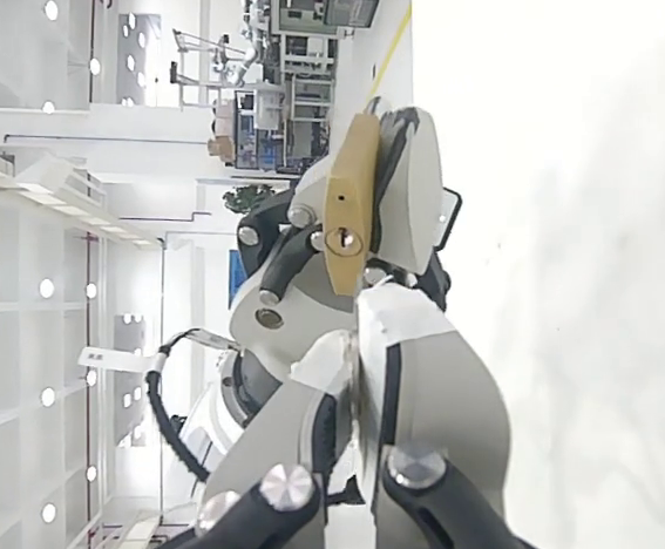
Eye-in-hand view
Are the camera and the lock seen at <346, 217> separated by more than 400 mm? No
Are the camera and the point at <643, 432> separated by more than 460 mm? No
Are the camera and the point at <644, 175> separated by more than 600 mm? No
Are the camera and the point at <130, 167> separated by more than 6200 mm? No
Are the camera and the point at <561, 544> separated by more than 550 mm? No
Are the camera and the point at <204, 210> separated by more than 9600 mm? No
